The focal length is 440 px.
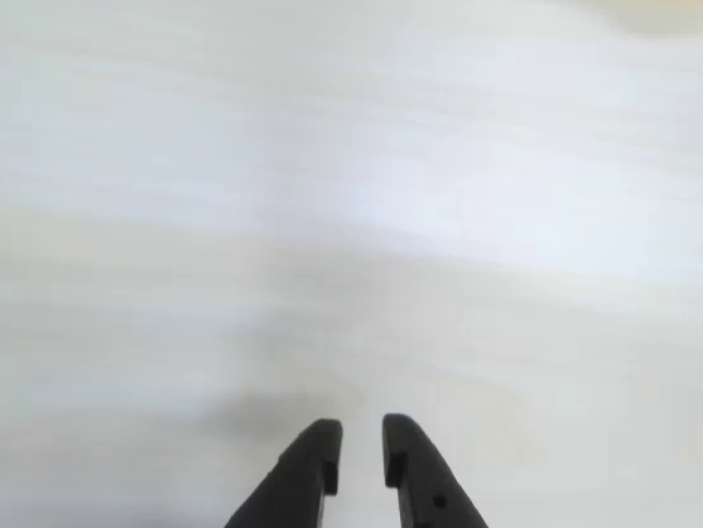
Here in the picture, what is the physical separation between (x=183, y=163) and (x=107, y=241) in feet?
0.122

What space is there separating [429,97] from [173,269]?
0.359 ft

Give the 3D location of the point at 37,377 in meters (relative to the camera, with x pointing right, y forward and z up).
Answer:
(-0.104, 0.133, -0.037)

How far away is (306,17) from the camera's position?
6.29 inches

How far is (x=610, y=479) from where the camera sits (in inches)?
6.48

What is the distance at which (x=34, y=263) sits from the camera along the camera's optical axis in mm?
138

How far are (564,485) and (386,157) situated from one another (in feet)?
0.436

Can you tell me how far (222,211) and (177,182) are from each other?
18 mm

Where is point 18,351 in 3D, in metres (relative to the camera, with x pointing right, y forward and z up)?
(-0.110, 0.133, -0.029)

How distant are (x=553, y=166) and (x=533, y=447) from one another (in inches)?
4.00

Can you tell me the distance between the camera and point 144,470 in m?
0.136

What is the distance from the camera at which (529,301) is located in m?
0.167

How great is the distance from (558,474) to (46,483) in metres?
0.177

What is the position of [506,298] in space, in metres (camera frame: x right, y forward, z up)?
(0.056, 0.166, -0.013)

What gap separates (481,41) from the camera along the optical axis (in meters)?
0.170

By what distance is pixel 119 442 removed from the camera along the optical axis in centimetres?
13.6

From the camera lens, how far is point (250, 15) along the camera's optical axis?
0.513 ft

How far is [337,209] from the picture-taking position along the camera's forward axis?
0.517 feet
